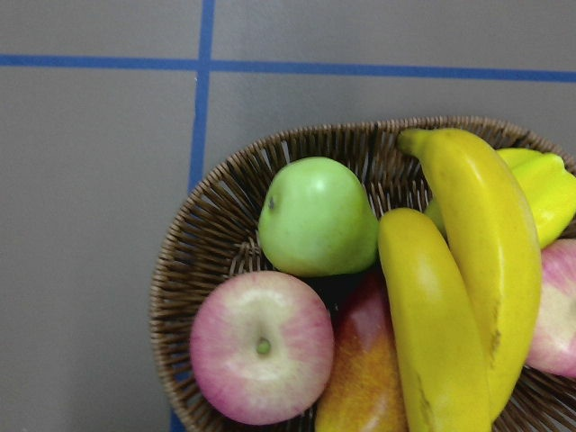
Question: Is point (493, 125) or point (427, 114) the nearer one?
Answer: Point (493, 125).

Question: camera to point (105, 339) distance pls
Answer: 287 millimeters.

Question: farther from camera: point (445, 40) or point (161, 283)?
Answer: Point (445, 40).

Question: Judge whether point (555, 290) lies more than 390 millimeters away from the camera.
Answer: Nope.

Question: Give me the depth of point (349, 301).
Answer: 257 millimeters.

